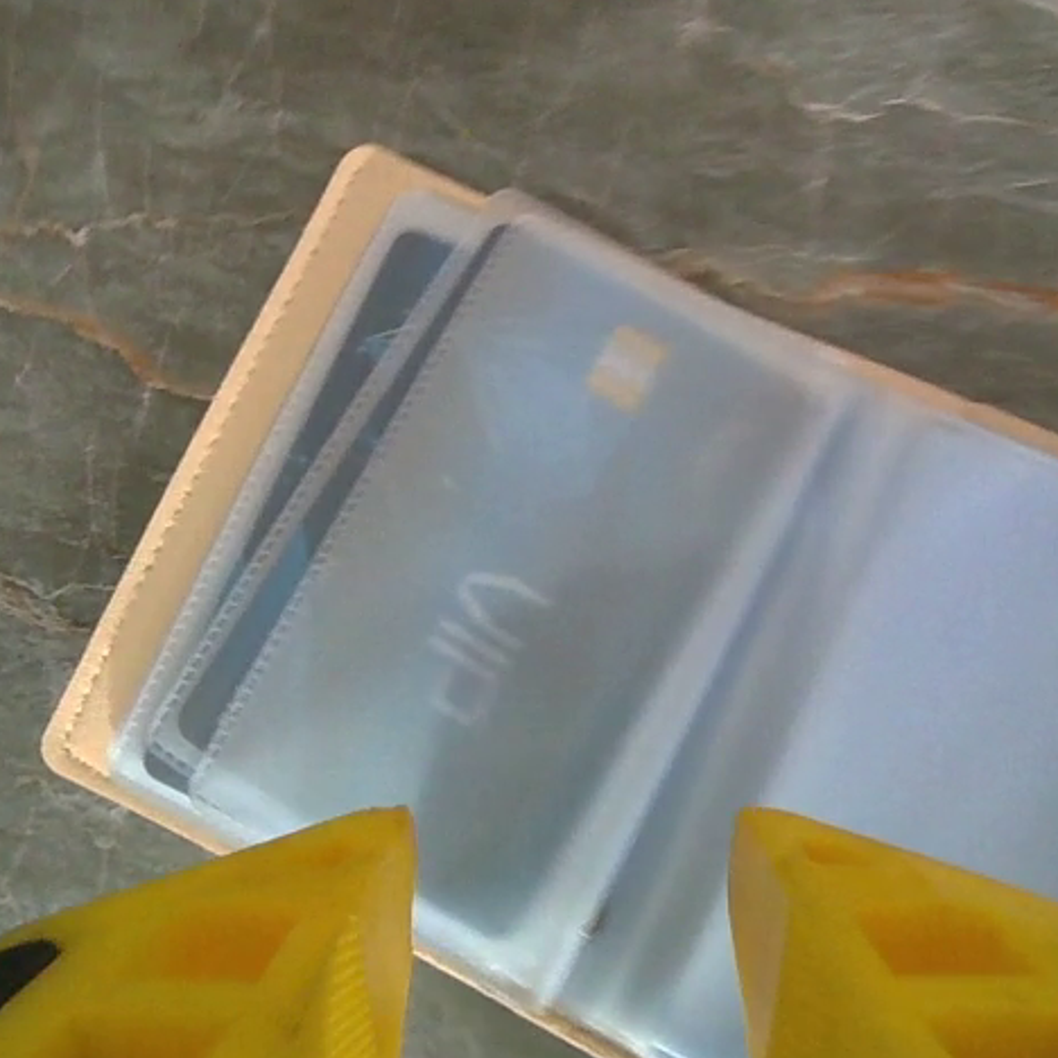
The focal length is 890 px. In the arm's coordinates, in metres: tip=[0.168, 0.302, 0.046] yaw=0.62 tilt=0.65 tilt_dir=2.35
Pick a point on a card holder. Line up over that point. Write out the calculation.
Card holder: at (970, 640)
Going straight down, the gripper lands at: (597, 816)
Offset right in the image: about 0.050 m
Offset up in the image: about 0.023 m
Image right, in the arm's axes = (cos(yaw), sin(yaw)) = (cos(0.62), sin(0.62)) = (0.814, 0.581)
Image up, in the arm's axes = (-sin(yaw), cos(yaw)) = (-0.581, 0.814)
Move = offset right * image right + offset up * image up = 0.050 * (0.814, 0.581) + 0.023 * (-0.581, 0.814) = (0.027, 0.048) m
Target = tip + move = (0.168, 0.302) + (0.027, 0.048) = (0.195, 0.350) m
Length of the move = sqrt(0.027^2 + 0.048^2) = 0.055 m
Already lined up (within 0.02 m)? 0.055 >= 0.02, so no
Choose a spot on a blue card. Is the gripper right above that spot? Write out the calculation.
Blue card: at (451, 640)
Going straight down, the gripper lands at: (597, 816)
Offset right in the image: about -0.020 m
Offset up in the image: about 0.023 m
Image right, in the arm's axes = (cos(yaw), sin(yaw)) = (cos(0.62), sin(0.62)) = (0.814, 0.581)
Image up, in the arm's axes = (-sin(yaw), cos(yaw)) = (-0.581, 0.814)
Move = offset right * image right + offset up * image up = -0.020 * (0.814, 0.581) + 0.023 * (-0.581, 0.814) = (-0.030, 0.007) m
Target = tip + move = (0.168, 0.302) + (-0.030, 0.007) = (0.138, 0.309) m
Length of the move = sqrt((-0.030)^2 + 0.007^2) = 0.031 m
Lined up (within 0.02 m)? 0.031 >= 0.02, so no
